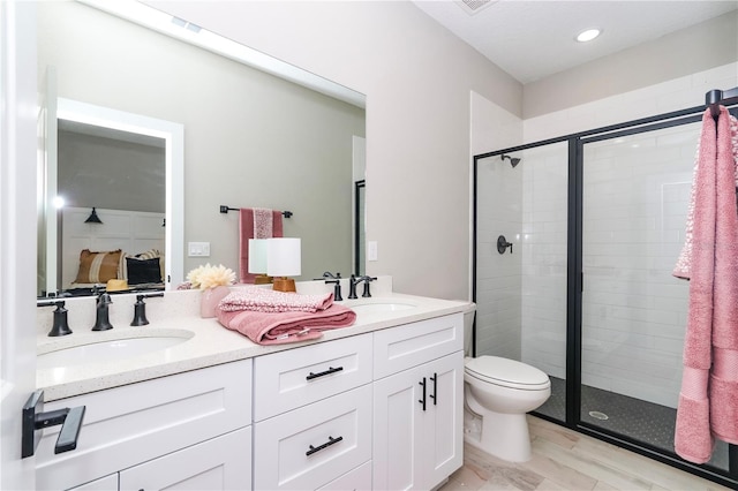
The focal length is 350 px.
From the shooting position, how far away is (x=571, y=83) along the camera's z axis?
2.80 metres

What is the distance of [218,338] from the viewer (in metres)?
0.98

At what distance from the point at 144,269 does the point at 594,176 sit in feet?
8.51

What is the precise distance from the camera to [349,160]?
5.90ft

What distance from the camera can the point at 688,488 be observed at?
1645mm

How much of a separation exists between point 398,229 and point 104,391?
1.52 meters

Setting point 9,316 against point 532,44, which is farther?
point 532,44

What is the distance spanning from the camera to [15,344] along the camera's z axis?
1.49 feet

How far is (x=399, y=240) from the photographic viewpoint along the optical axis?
2002 mm

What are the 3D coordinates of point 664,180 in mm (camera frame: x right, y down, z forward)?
(1885, -415, 2223)

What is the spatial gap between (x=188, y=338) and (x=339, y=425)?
21.6 inches

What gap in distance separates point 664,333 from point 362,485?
2.24 meters

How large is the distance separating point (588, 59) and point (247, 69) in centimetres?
259

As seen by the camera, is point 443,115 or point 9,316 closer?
point 9,316

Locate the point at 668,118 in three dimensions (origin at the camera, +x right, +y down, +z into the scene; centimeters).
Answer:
(154, -66, 180)

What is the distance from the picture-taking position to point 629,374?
7.82ft

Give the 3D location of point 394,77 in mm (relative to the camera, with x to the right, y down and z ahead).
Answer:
(147, -953, 1980)

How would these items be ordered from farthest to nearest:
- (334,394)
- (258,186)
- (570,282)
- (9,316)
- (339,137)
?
(570,282)
(339,137)
(258,186)
(334,394)
(9,316)

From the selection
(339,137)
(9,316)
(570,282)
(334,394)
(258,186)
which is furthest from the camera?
(570,282)

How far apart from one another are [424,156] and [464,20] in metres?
0.92

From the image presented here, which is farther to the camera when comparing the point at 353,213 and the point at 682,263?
the point at 353,213

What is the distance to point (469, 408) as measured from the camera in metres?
2.02

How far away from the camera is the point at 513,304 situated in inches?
112
